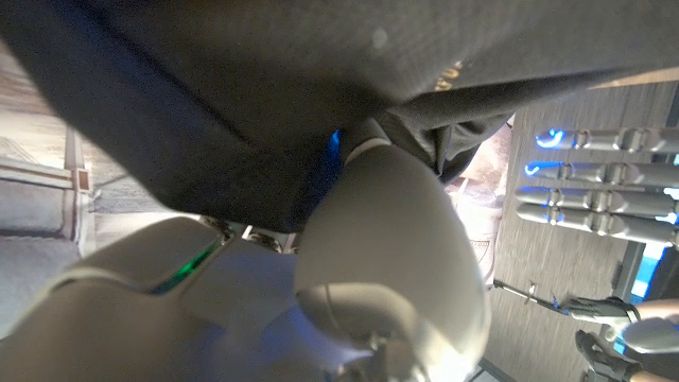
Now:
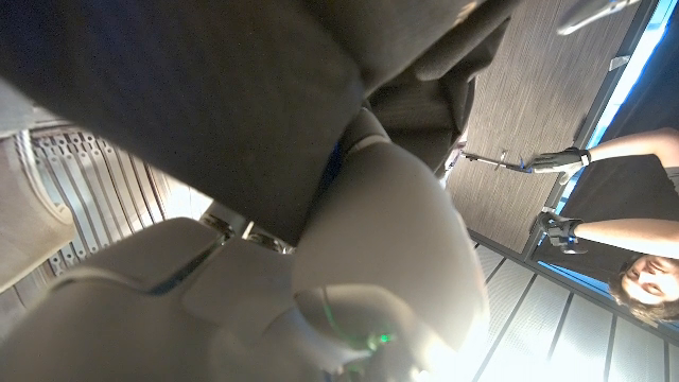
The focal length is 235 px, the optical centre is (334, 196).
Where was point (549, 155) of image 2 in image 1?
[586, 301]
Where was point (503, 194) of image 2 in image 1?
[538, 334]
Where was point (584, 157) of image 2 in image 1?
[630, 313]
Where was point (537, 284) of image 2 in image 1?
out of view
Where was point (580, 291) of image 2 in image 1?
out of view
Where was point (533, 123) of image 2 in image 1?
[561, 260]
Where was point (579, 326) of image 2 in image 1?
out of view
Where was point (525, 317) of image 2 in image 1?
out of view
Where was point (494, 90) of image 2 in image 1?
[515, 220]
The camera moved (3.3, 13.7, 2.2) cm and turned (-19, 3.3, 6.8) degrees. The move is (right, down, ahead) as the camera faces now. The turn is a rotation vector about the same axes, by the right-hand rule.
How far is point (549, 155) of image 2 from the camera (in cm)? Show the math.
Same point in image 1: (586, 301)
Lens distortion: small, but non-square pixels can throw off triangulation
Estimated depth ~ 129.7 cm
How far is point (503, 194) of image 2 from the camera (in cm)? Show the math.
Same point in image 1: (538, 334)
Lens distortion: small, but non-square pixels can throw off triangulation
Estimated depth ~ 175.7 cm
